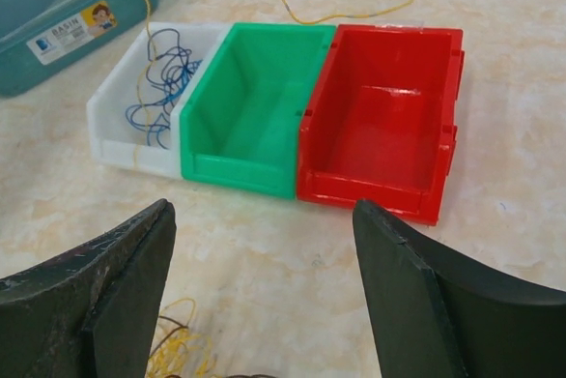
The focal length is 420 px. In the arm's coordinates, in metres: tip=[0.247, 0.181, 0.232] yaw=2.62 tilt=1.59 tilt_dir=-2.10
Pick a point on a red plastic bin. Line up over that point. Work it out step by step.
Red plastic bin: at (377, 130)
Going straight down, the gripper lands at: (339, 367)
Offset right in the picture ≈ 0.063 m
Offset up in the picture ≈ 0.219 m
Picture right, in the arm's axes = (cos(yaw), sin(yaw)) = (cos(2.62), sin(2.62)) = (-0.867, 0.498)
Picture up, in the arm's axes = (-sin(yaw), cos(yaw)) = (-0.498, -0.867)
Move = offset right * picture right + offset up * picture up = 0.063 * (-0.867, 0.498) + 0.219 * (-0.498, -0.867) = (-0.164, -0.158) m
Goal = tip + move = (0.247, 0.181) + (-0.164, -0.158) = (0.083, 0.023) m
Length of the move = sqrt((-0.164)^2 + (-0.158)^2) = 0.228 m
Lined up already (within 0.02 m)? 0.228 >= 0.02, so no
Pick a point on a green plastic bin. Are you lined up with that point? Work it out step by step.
Green plastic bin: at (243, 111)
Going straight down, the gripper lands at: (339, 367)
Offset right in the picture ≈ -0.082 m
Offset up in the picture ≈ 0.275 m
Picture right, in the arm's axes = (cos(yaw), sin(yaw)) = (cos(2.62), sin(2.62)) = (-0.867, 0.498)
Picture up, in the arm's axes = (-sin(yaw), cos(yaw)) = (-0.498, -0.867)
Move = offset right * picture right + offset up * picture up = -0.082 * (-0.867, 0.498) + 0.275 * (-0.498, -0.867) = (-0.066, -0.279) m
Goal = tip + move = (0.247, 0.181) + (-0.066, -0.279) = (0.181, -0.098) m
Length of the move = sqrt((-0.066)^2 + (-0.279)^2) = 0.287 m
Lined up (within 0.02 m)? 0.287 >= 0.02, so no
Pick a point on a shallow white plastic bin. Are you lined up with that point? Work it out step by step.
Shallow white plastic bin: at (129, 150)
Going straight down, the gripper lands at: (339, 367)
Offset right in the picture ≈ -0.194 m
Offset up in the picture ≈ 0.208 m
Picture right, in the arm's axes = (cos(yaw), sin(yaw)) = (cos(2.62), sin(2.62)) = (-0.867, 0.498)
Picture up, in the arm's axes = (-sin(yaw), cos(yaw)) = (-0.498, -0.867)
Move = offset right * picture right + offset up * picture up = -0.194 * (-0.867, 0.498) + 0.208 * (-0.498, -0.867) = (0.065, -0.277) m
Goal = tip + move = (0.247, 0.181) + (0.065, -0.277) = (0.312, -0.096) m
Length of the move = sqrt(0.065^2 + (-0.277)^2) = 0.285 m
Lined up (within 0.02 m)? 0.285 >= 0.02, so no
